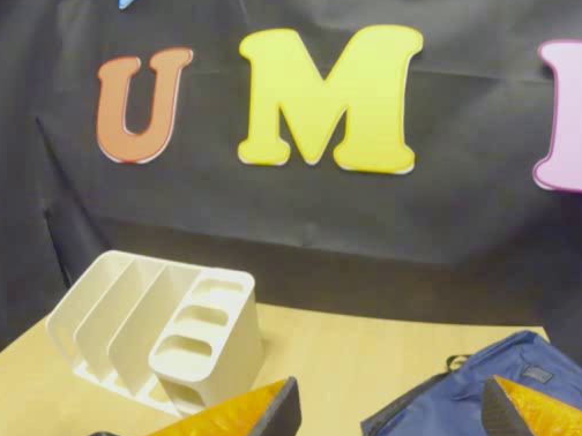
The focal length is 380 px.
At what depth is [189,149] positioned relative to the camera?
0.81 m

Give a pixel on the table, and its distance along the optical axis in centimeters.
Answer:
(326, 367), 62.8 centimeters

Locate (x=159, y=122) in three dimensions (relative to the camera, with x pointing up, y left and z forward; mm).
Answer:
(249, 311, 818)

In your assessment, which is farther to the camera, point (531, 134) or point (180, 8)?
point (180, 8)

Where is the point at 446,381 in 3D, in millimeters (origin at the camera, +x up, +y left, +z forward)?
(-273, -219, 475)

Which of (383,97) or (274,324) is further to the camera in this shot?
(274,324)

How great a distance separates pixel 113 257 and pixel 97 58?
59.6 cm

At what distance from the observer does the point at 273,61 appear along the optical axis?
69.7 centimetres

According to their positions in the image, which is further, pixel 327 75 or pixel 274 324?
pixel 274 324

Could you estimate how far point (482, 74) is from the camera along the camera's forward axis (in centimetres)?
54.8

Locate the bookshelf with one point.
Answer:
(164, 332)

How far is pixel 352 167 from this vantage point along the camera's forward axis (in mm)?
678

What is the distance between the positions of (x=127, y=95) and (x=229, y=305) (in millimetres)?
643

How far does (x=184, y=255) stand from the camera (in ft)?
2.90

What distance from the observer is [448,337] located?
0.66m

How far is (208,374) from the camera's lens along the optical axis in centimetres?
44.4

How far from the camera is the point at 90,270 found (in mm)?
677

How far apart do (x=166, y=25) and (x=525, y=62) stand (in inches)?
30.06

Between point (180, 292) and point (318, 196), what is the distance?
0.33 meters
